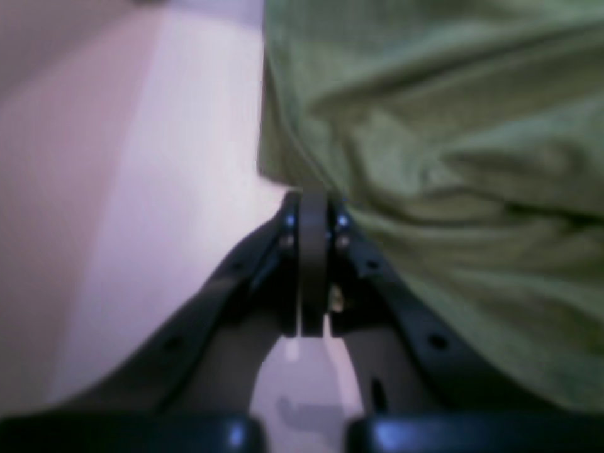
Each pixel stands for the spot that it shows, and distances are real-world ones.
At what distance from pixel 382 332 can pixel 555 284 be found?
13.0 cm

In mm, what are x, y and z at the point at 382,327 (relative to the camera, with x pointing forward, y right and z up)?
(74, 17, -22)

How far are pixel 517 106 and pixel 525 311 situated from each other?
0.099 m

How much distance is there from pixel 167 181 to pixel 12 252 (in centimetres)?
11.8

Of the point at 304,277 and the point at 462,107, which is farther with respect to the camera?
the point at 462,107

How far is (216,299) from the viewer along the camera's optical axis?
0.073 m

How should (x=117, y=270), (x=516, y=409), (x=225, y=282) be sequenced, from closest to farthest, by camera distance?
1. (x=516, y=409)
2. (x=225, y=282)
3. (x=117, y=270)

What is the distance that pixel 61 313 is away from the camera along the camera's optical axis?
8.51 inches

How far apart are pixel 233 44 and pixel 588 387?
248 mm

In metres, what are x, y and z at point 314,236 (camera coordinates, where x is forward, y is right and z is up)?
(0.096, 0.004, -0.003)

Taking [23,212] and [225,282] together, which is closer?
[225,282]

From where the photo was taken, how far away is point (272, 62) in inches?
7.20

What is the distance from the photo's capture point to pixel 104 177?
0.209 meters

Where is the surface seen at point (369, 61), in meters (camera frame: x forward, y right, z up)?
(0.178, 0.035, 0.086)

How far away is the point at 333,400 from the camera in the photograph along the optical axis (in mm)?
183

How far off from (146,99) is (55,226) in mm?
98

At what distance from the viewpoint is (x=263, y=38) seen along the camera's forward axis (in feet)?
0.609

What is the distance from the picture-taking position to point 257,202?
0.189 m

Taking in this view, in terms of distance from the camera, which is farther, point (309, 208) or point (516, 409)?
point (309, 208)

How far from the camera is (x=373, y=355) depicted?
80 millimetres

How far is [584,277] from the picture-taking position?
15.3 centimetres

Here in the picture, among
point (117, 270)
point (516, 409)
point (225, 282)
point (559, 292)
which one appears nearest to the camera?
point (516, 409)

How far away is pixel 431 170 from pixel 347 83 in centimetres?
6.2
